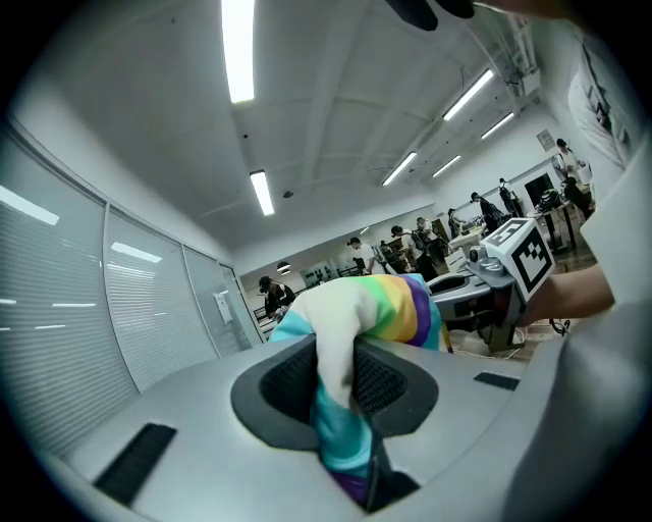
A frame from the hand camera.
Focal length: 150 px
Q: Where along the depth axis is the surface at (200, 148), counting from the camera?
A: 1.42 meters
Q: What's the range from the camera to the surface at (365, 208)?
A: 4.62 meters
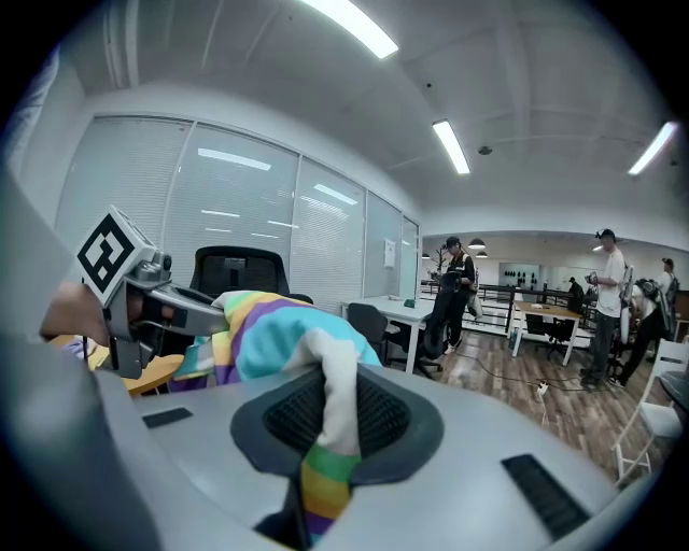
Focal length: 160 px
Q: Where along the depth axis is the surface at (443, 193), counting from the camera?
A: 3.22 meters
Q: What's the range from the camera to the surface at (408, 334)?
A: 1.47 meters
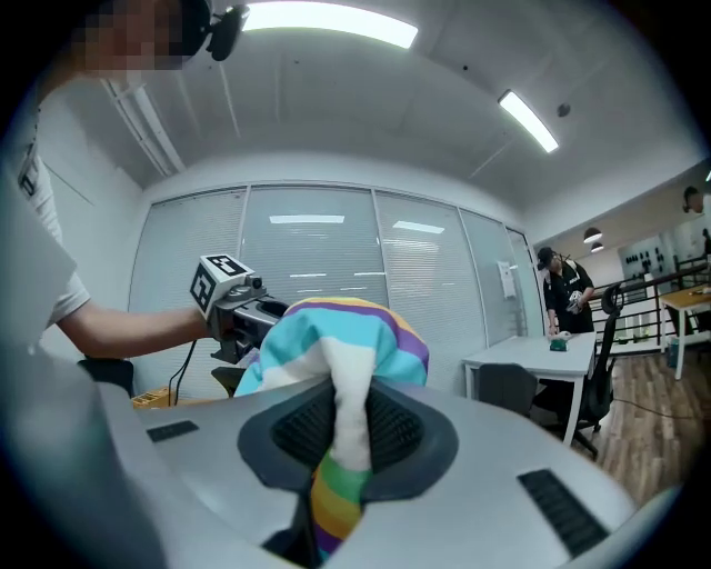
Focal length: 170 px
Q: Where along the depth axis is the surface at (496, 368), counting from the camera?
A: 0.83 meters
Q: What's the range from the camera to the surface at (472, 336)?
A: 1.41 meters
